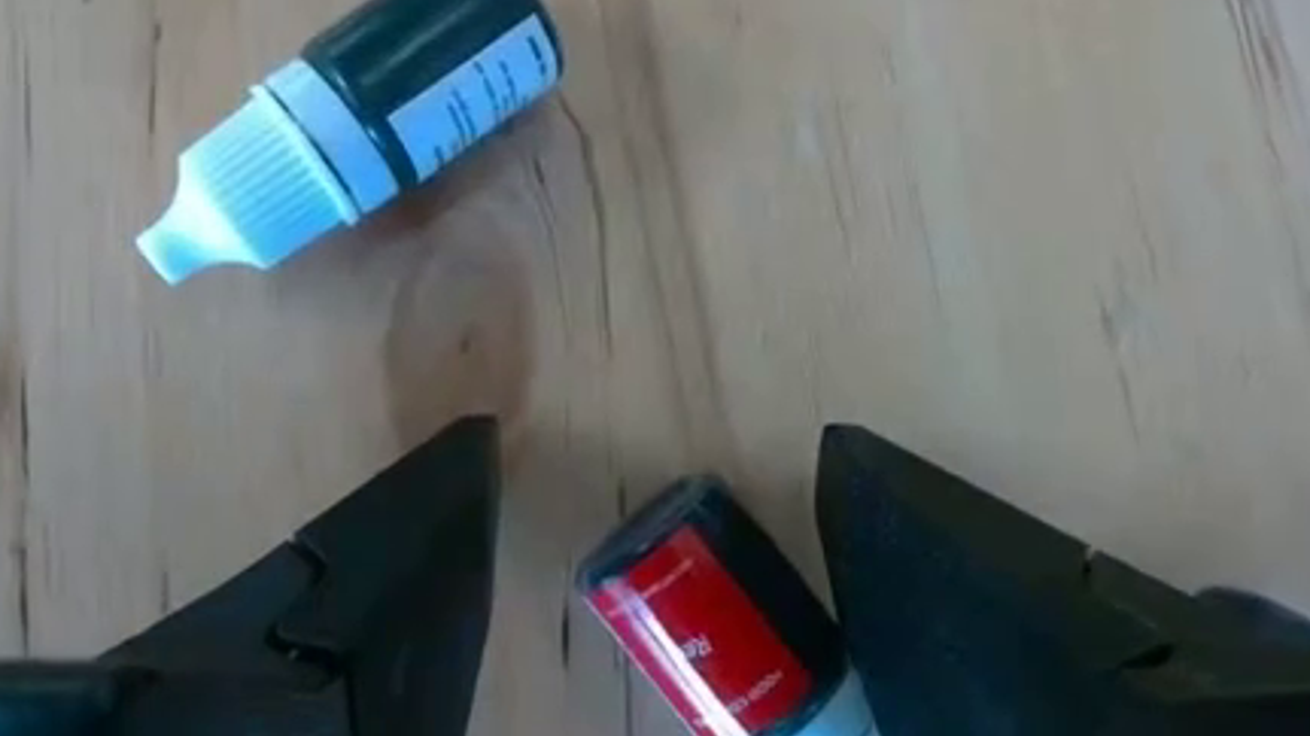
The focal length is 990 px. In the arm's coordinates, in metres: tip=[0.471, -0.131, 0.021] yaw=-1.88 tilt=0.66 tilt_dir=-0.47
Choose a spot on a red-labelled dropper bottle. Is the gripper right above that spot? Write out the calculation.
Red-labelled dropper bottle: pixel (709, 637)
Spot straight below the gripper: (678, 471)
Gap right in the picture ≈ 0.000 m
Gap up in the picture ≈ -0.018 m
Picture right, in the arm's axes = (cos(yaw), sin(yaw)) = (cos(-1.88), sin(-1.88)) = (-0.304, -0.953)
Picture up, in the arm's axes = (-sin(yaw), cos(yaw)) = (0.953, -0.304)
Move = gap right × picture right + gap up × picture up = 0.000 × (-0.304, -0.953) + (-0.018) × (0.953, -0.304) = (-0.017, 0.005) m
New position = tip + move = (0.471, -0.131) + (-0.017, 0.005) = (0.454, -0.126) m
Length of the move = √((-0.017)² + 0.005²) = 0.018 m
Lined up (within 0.02 m)? 0.018 < 0.02, so yes
